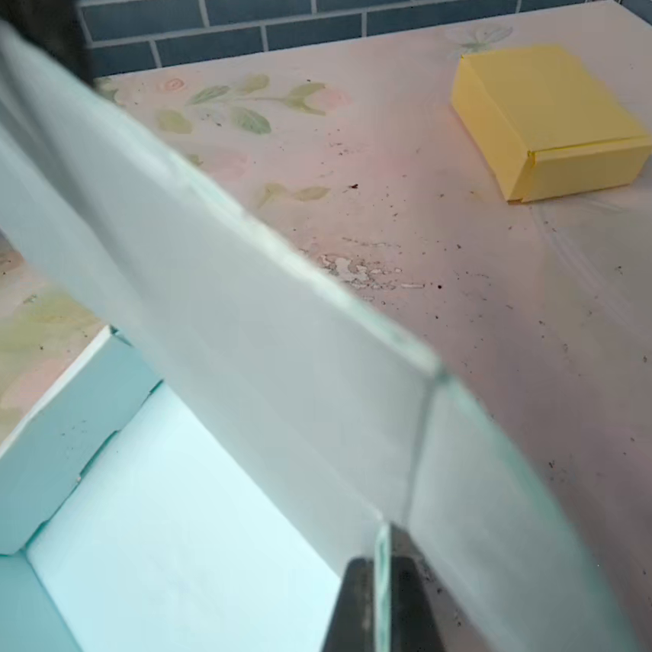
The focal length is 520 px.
- Please work out how wide the yellow box at (x=552, y=128) is. Measure in inches. Number only.
= 4.8
